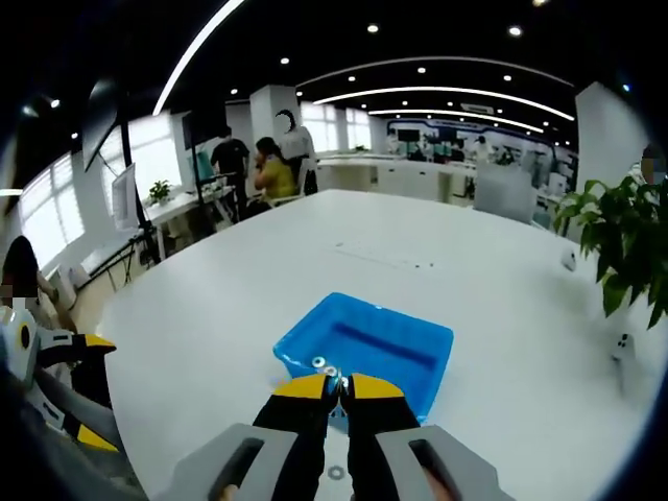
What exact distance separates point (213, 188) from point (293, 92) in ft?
8.959

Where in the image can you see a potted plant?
(616, 245)

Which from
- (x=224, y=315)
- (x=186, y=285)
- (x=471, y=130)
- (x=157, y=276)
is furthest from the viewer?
(x=471, y=130)

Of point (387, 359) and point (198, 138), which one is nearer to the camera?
point (387, 359)

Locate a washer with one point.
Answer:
[336, 473]

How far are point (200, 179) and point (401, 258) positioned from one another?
166.2 cm

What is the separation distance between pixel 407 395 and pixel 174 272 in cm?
61.8

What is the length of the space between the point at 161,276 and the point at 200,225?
204.2cm

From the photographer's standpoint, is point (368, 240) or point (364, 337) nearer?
point (364, 337)

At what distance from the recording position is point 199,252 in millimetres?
598

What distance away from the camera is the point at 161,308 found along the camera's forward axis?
36.2 cm

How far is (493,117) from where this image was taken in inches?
133.50

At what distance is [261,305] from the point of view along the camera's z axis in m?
0.367

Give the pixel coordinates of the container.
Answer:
(376, 350)

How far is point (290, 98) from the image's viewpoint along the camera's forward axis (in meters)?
3.150

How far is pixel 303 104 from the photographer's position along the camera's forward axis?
442.0 centimetres

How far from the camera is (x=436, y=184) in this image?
2168 millimetres

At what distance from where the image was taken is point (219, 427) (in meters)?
0.174

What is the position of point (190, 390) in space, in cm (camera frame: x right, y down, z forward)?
(-19.5, 16.7, 21.2)

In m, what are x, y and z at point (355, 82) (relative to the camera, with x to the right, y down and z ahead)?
(0.396, -3.917, 3.501)
